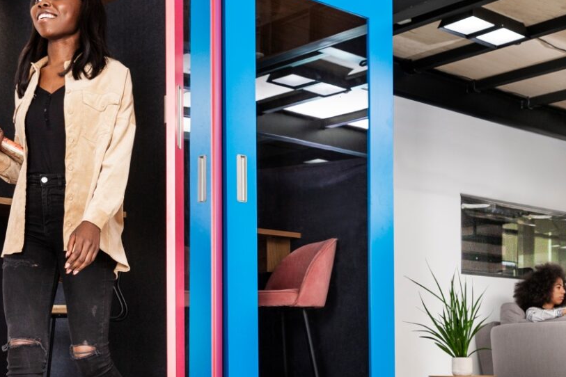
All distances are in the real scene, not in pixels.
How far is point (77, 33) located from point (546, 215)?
544 centimetres

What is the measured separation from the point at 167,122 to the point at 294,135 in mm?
1369

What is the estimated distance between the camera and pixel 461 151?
22.1 feet

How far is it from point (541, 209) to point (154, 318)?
448cm

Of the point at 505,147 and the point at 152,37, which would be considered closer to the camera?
the point at 152,37

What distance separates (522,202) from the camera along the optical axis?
7.26 meters

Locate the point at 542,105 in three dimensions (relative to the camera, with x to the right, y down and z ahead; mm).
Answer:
(2168, -693, 7504)

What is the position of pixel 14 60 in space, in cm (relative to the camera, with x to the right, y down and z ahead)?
(-118, -56, 410)

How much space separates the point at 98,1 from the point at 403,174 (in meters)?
3.52

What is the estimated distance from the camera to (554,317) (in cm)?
624

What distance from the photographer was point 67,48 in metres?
2.96

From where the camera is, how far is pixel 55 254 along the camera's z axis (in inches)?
113

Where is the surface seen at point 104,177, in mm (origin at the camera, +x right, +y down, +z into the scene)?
(-526, -34, 2749)

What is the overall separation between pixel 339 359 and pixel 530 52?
10.2ft

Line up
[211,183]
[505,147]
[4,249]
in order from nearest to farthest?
[4,249] < [211,183] < [505,147]

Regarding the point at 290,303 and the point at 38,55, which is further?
the point at 290,303

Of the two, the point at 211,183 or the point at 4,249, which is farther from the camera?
the point at 211,183

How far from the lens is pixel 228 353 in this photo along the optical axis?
368 centimetres

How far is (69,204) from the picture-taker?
280cm

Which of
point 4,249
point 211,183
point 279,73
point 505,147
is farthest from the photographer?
point 505,147

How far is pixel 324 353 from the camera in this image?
4.12 meters

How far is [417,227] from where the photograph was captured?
623 cm

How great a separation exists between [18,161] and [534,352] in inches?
167
